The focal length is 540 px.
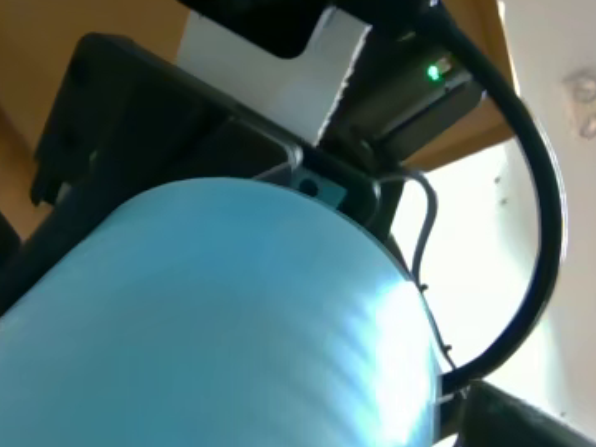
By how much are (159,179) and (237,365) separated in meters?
0.068

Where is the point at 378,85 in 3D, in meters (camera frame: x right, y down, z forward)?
(0.030, -0.053, 0.212)

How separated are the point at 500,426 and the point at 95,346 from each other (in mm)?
62

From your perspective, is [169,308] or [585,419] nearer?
[169,308]

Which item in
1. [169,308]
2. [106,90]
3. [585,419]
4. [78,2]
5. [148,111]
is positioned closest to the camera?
[169,308]

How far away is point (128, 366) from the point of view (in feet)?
0.208

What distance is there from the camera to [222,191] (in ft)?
0.327

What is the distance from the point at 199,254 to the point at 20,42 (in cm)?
88.4

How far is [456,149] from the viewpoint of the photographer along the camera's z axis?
102.6 cm

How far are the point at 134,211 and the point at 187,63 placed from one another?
73 millimetres

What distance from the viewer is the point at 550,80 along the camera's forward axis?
2.759 meters

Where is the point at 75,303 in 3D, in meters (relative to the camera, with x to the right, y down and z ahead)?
(-0.032, 0.012, 0.074)

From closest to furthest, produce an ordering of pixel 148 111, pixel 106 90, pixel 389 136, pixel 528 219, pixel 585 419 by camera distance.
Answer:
1. pixel 148 111
2. pixel 106 90
3. pixel 389 136
4. pixel 528 219
5. pixel 585 419

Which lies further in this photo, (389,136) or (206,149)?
(389,136)

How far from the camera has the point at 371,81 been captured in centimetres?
21.2

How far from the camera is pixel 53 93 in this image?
0.847 m

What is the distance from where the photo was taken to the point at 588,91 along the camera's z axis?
9.173ft

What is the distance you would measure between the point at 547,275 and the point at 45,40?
0.860 metres

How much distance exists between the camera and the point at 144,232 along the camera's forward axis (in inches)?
3.57

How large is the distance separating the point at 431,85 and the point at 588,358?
3791 mm

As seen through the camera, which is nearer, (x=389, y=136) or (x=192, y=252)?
(x=192, y=252)

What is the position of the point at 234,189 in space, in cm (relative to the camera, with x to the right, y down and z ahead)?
(-1.2, -0.6, 10.0)

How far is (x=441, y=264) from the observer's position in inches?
125.74
